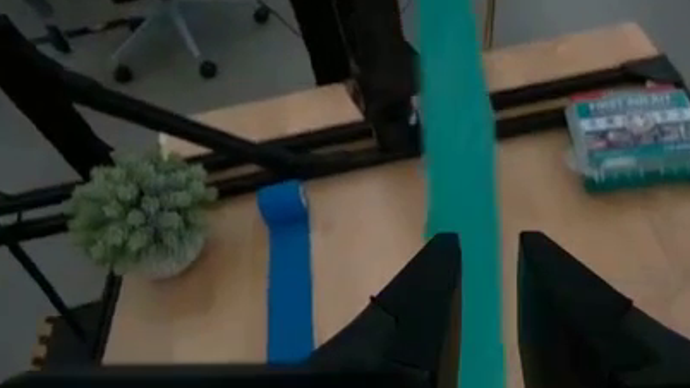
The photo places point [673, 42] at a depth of 183.3 centimeters.
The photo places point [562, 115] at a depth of 68.7 centimeters.
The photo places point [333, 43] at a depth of 99.3 centimeters.
